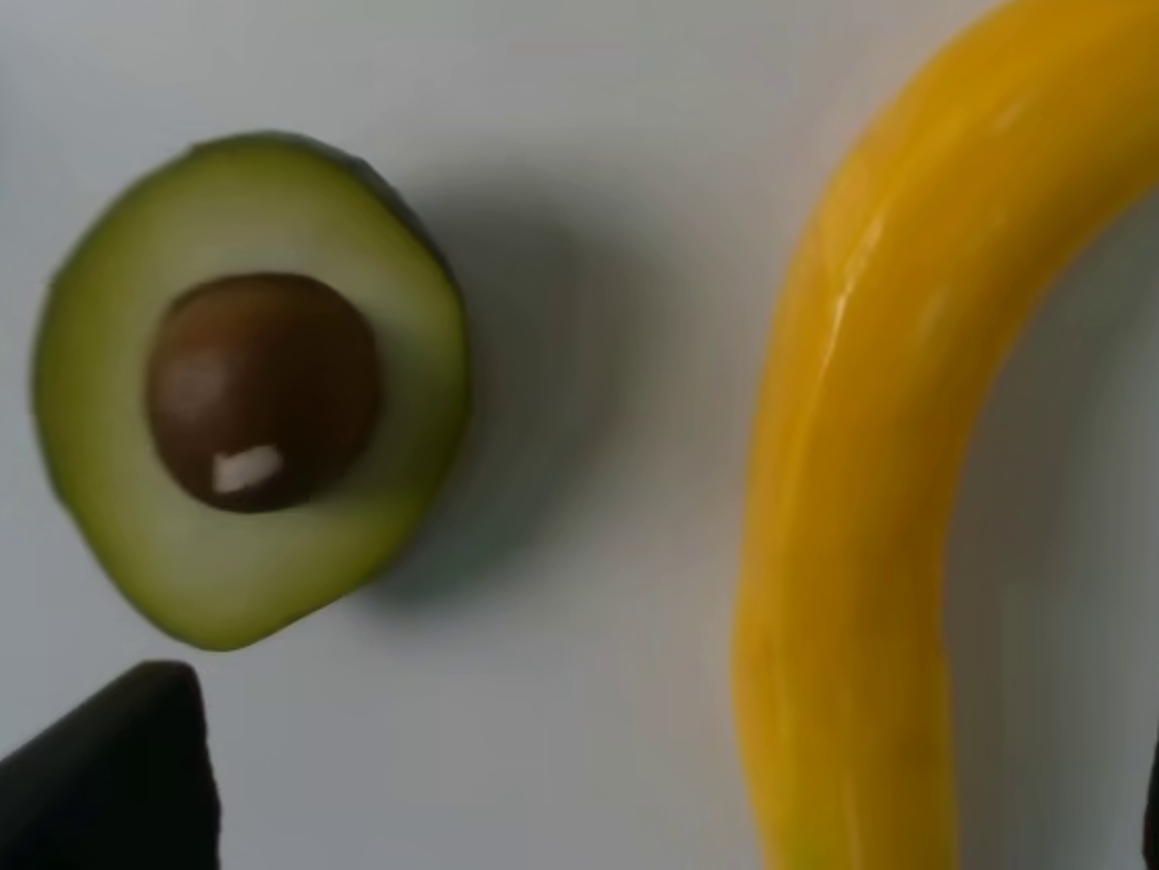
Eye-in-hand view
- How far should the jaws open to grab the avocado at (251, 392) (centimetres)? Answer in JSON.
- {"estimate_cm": 7.5}
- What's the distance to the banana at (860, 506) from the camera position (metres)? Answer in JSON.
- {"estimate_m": 0.206}
